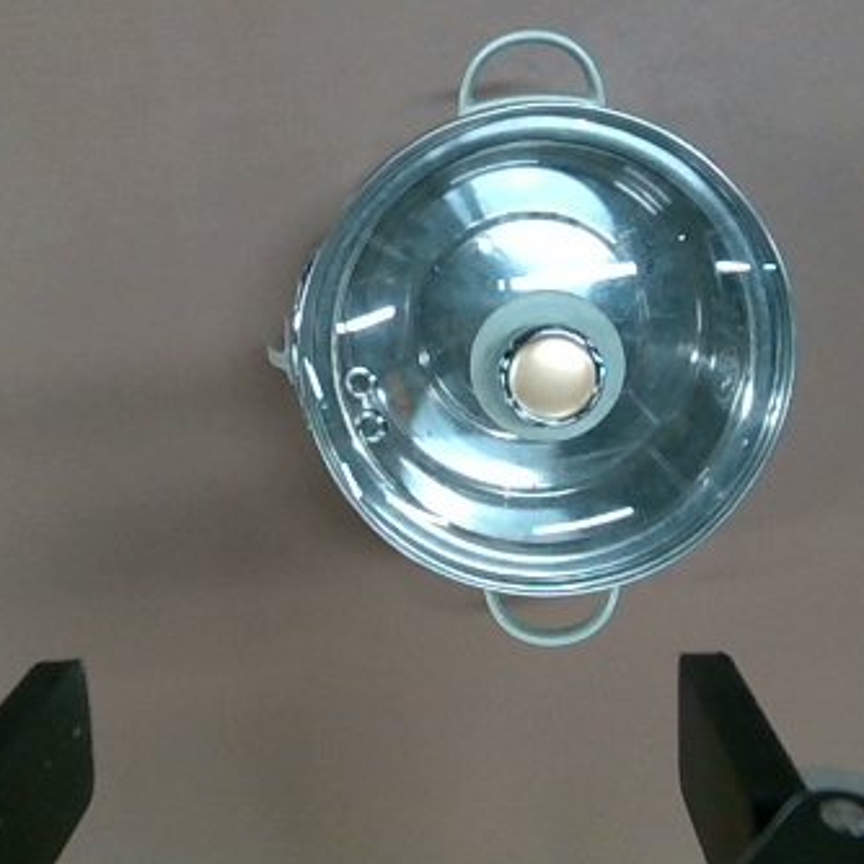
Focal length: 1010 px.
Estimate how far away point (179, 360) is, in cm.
62.2
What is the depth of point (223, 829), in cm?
65.5
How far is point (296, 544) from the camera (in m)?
0.634
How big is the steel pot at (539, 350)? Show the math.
True size ≈ 23.9 cm
Edge pixels: (383, 533), (710, 163)
Size in the image = √((710 - 383)² + (533 - 163)²) = 494 px
